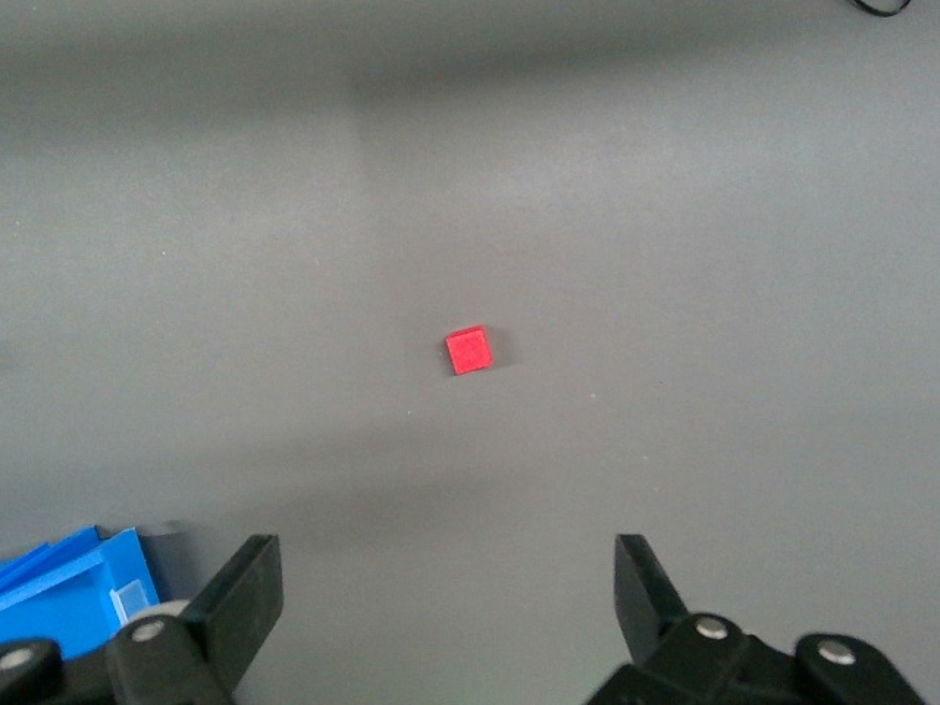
<question>To pick up the red cube @ 467,345, how wide is it across? (in cm) No need to be exact.</question>
<answer>4</answer>
<question>depth of the red cube @ 467,345
(in cm) No need to be exact.</question>
<answer>56</answer>
